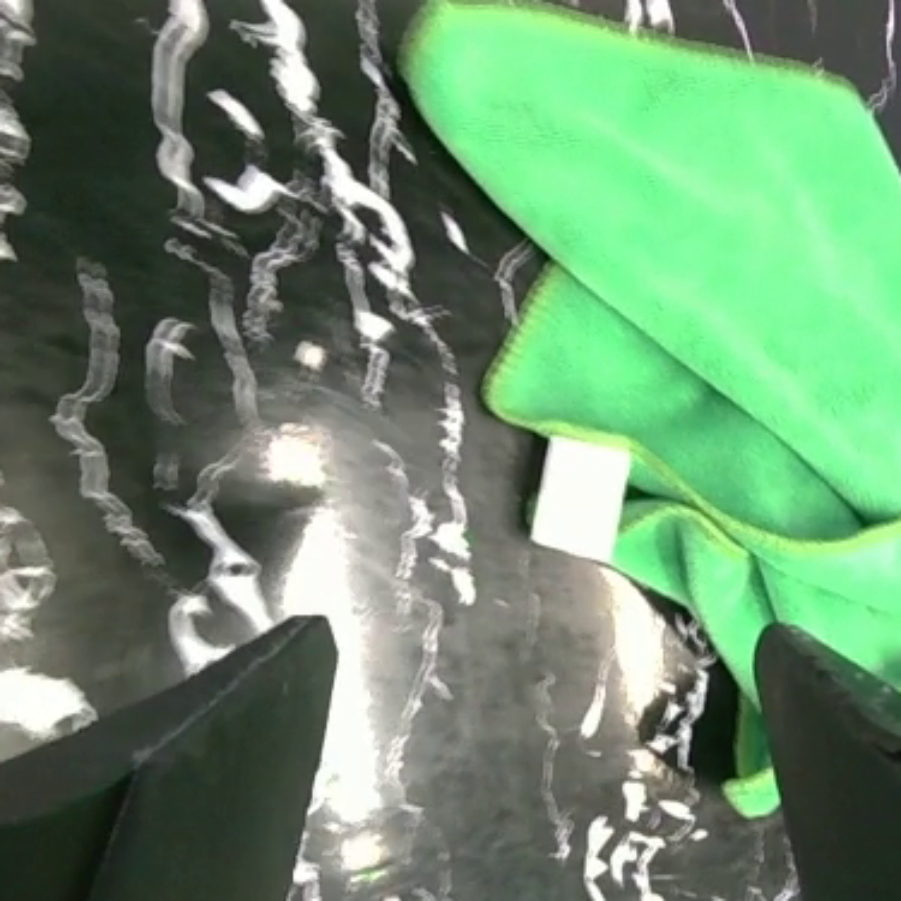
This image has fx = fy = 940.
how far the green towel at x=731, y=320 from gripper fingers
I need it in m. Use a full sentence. The separation between the fingertips and the green towel at x=731, y=320 measures 0.197m.
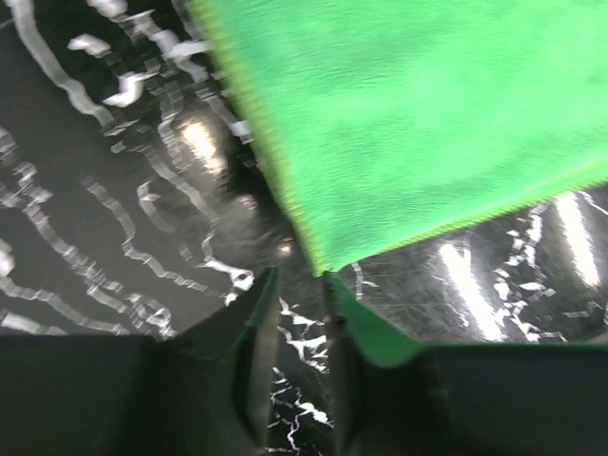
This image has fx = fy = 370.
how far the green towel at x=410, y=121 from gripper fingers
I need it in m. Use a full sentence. The separation between the fingertips and the green towel at x=410, y=121 measures 0.087m.
